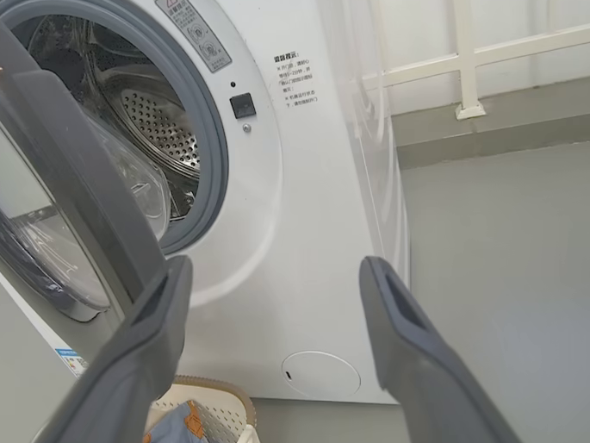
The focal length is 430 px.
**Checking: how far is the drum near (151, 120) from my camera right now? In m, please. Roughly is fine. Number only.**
0.75

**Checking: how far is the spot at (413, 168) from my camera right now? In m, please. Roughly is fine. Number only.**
1.15

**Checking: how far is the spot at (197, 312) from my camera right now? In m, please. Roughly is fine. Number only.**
0.55

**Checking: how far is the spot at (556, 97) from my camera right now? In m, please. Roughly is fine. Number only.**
1.10

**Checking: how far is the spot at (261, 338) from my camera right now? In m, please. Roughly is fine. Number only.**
0.55

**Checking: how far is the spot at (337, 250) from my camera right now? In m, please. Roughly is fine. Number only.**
0.44

